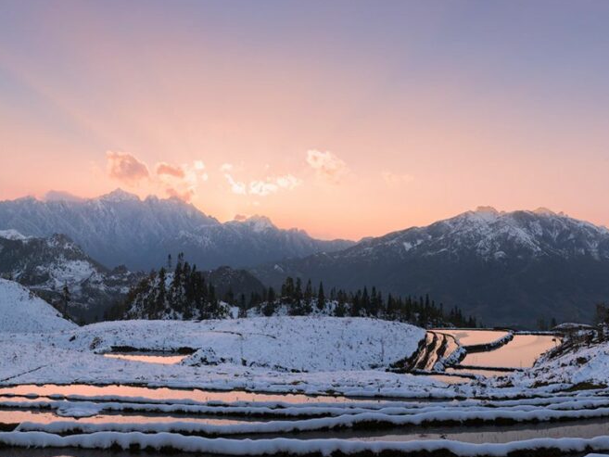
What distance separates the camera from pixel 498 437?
1863 centimetres

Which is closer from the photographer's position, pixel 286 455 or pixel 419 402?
pixel 286 455

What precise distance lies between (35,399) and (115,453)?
13335 mm

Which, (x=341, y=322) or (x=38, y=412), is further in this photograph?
(x=341, y=322)

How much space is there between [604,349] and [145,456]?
148 ft

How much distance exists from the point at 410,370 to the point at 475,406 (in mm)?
28466

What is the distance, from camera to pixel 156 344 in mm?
64048

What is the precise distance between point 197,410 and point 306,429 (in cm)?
710

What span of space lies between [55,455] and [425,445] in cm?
1433

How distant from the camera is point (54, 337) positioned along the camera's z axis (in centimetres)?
6863

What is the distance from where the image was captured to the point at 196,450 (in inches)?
748

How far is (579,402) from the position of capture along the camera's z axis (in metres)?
22.2

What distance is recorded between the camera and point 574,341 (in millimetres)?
60357

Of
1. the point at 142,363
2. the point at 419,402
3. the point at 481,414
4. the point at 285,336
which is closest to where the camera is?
the point at 481,414

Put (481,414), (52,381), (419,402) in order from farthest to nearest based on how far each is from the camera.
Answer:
(52,381), (419,402), (481,414)

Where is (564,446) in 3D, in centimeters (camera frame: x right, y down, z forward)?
(966, 816, 1605)

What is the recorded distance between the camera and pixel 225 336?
211 feet

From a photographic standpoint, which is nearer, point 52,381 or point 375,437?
point 375,437

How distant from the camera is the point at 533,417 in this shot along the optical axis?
2062 cm

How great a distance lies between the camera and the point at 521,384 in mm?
34175

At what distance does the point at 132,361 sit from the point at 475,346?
50.5m

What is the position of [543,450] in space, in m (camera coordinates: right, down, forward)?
(8.86, 8.30, 16.09)

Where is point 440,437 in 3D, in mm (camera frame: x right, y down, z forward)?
(5912, 9095, 19361)
